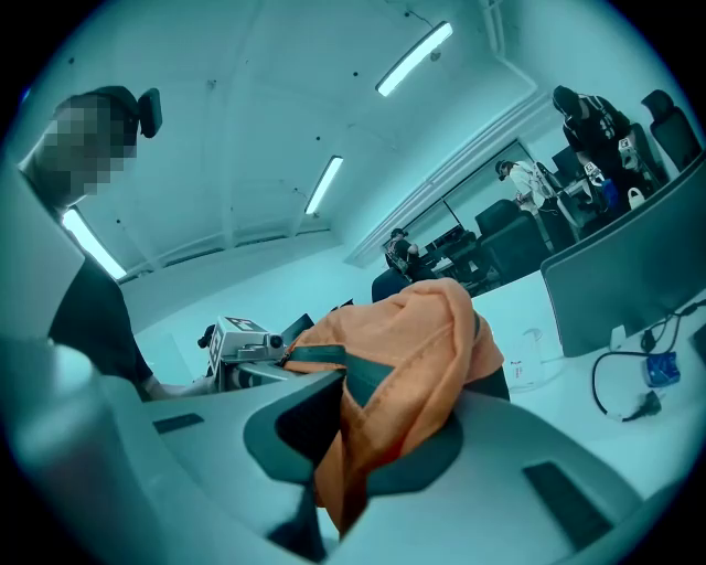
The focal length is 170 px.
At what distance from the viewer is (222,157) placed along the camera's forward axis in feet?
4.512

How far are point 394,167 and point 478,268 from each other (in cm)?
228.7

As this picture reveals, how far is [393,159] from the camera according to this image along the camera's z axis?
102.62 inches

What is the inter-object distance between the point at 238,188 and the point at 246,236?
117.8 cm

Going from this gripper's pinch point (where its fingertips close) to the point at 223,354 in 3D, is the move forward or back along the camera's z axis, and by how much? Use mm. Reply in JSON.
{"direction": "forward", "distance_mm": 56}

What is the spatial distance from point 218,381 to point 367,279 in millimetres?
3891

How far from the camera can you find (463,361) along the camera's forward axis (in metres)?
0.068

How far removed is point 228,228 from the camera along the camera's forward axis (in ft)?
7.915

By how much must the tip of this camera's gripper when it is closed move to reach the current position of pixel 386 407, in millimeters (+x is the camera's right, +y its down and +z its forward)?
(22, 5, -37)

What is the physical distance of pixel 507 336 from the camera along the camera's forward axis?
1.422 ft

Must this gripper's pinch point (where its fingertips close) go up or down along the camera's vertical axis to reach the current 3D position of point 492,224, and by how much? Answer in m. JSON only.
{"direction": "up", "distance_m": 0.505}

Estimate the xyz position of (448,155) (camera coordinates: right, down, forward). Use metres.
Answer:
(1.371, -1.936, 1.884)

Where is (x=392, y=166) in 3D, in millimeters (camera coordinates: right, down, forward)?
(692, -2249, 2675)

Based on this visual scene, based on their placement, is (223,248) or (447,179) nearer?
(447,179)

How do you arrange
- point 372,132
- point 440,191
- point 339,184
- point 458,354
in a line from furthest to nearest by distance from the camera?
point 339,184
point 440,191
point 372,132
point 458,354

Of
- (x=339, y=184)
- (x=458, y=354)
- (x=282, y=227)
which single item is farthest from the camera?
(x=282, y=227)

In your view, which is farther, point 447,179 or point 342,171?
point 342,171

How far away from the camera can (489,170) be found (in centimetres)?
203.2

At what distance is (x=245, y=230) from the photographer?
2.836 metres

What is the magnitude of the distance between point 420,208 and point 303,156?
2261mm

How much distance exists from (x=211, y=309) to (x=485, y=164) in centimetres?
521.2

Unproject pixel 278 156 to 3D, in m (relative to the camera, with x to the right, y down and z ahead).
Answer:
(-1.116, -1.910, 1.947)

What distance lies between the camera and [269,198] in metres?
2.548

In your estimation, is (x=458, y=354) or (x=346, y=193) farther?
(x=346, y=193)

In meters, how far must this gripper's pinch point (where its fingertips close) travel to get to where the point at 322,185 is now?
2.752

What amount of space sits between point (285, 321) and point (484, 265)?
3.275 metres

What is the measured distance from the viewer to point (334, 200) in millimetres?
3412
